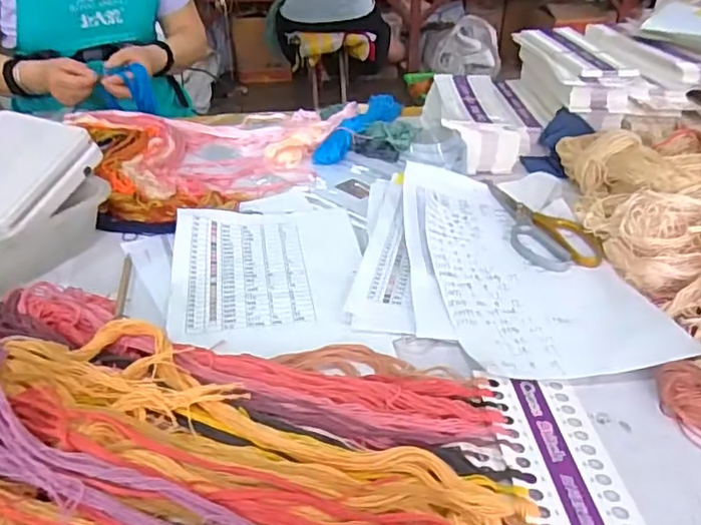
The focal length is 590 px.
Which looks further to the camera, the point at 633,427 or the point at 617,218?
the point at 617,218

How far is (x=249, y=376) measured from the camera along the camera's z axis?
0.478 m

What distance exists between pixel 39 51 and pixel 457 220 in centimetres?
88.7

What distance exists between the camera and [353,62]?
2808 millimetres

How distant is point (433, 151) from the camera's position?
889 mm

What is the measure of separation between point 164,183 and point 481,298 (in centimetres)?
43.4

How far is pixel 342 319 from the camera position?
57.0 centimetres

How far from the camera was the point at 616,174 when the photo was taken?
2.388ft

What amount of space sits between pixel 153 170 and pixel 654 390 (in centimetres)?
63.7

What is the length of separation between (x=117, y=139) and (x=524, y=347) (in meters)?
0.653

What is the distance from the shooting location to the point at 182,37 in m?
1.282

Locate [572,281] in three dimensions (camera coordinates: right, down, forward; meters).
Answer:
(0.238, 0.020, 0.634)

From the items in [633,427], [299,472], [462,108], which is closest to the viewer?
[299,472]

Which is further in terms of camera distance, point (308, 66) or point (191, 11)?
point (308, 66)

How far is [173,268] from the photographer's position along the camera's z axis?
2.084 ft

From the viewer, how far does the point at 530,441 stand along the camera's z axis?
44.4 centimetres

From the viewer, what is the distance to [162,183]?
0.766 meters

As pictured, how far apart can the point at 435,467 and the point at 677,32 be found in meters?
0.847

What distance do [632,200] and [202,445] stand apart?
0.521 meters

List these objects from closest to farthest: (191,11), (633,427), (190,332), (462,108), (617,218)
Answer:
(633,427) → (190,332) → (617,218) → (462,108) → (191,11)

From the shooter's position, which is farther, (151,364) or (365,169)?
(365,169)

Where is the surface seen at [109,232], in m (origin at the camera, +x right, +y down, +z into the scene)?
(-0.283, -0.035, 0.692)

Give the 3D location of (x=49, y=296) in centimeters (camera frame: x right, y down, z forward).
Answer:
(-27.8, 3.1, 54.5)
